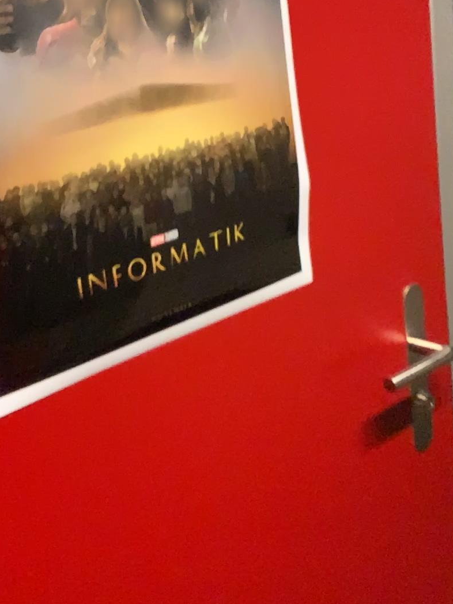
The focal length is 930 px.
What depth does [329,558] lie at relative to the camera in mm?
1205

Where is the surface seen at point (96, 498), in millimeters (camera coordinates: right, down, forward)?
(-128, 191, 925)

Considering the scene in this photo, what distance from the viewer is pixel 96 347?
87cm

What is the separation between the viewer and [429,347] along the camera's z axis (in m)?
1.22

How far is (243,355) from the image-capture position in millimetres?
1031

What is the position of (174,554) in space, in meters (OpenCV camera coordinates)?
(-0.06, 0.27, 1.01)

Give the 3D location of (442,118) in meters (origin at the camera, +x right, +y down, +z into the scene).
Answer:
(0.28, -0.24, 1.20)

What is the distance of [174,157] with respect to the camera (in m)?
0.90

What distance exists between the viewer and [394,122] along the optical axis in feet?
3.78

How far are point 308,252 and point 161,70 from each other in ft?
0.99

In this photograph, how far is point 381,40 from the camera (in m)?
1.11

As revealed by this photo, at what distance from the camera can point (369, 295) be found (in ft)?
3.79

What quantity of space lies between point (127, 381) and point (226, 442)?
0.17m

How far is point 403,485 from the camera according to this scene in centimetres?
130

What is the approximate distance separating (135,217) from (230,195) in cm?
12
